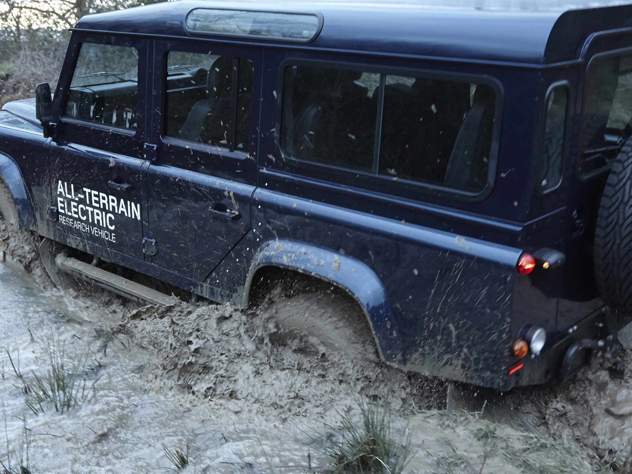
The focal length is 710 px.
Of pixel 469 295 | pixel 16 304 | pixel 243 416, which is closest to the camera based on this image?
pixel 469 295

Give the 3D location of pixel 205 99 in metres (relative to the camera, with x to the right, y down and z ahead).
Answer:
(-0.57, -0.70, 3.57)

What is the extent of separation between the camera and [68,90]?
4.30 meters

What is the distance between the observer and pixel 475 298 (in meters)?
2.76

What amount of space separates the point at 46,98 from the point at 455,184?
2.78 meters

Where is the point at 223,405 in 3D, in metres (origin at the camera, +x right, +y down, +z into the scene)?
(-0.45, 0.81, 3.44)

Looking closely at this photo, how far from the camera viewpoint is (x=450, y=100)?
274 centimetres

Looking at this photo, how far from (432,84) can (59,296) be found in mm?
3366

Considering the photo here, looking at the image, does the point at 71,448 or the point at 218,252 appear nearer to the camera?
the point at 71,448

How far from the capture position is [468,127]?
107 inches

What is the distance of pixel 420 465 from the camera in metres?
2.90

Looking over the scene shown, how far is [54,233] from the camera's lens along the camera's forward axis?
4594mm

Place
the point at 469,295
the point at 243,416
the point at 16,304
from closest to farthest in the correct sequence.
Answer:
the point at 469,295 → the point at 243,416 → the point at 16,304

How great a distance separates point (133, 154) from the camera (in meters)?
3.94

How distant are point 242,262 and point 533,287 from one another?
56.5 inches

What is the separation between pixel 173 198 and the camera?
3747 mm

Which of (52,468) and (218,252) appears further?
(218,252)

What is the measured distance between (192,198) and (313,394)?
1.17m

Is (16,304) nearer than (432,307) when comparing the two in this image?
No

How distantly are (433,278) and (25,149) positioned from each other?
122 inches

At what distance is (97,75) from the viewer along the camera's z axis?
163 inches

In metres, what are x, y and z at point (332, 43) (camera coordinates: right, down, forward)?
(0.07, -0.83, 3.01)

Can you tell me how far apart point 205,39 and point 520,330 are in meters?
2.04
